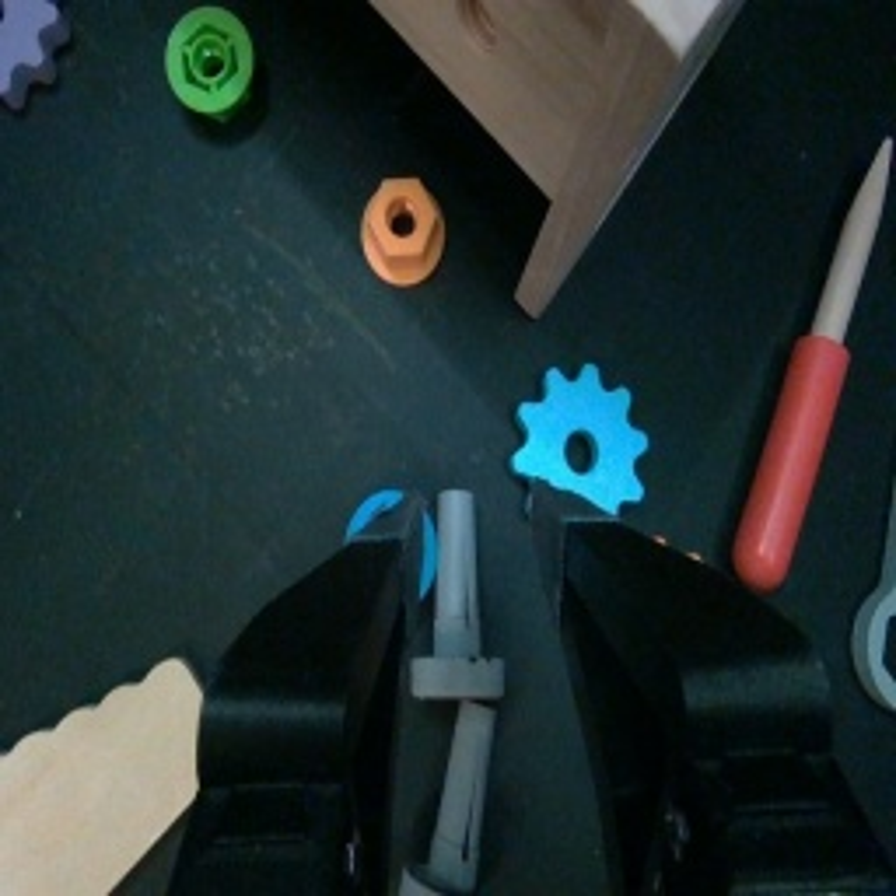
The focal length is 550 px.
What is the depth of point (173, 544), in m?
0.214
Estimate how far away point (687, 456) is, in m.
0.227
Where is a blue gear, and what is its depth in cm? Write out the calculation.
Position in the image: (572, 407)
Opposite edges: (523, 406), (640, 455)
Apparent span = √((640 - 523)² + (455 - 406)²) = 127 px
True span ≈ 4.9 cm
Distance = focal length × true span / apparent span = 550 × 4.9 / 127 = 21.2 cm
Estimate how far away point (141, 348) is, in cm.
22.1
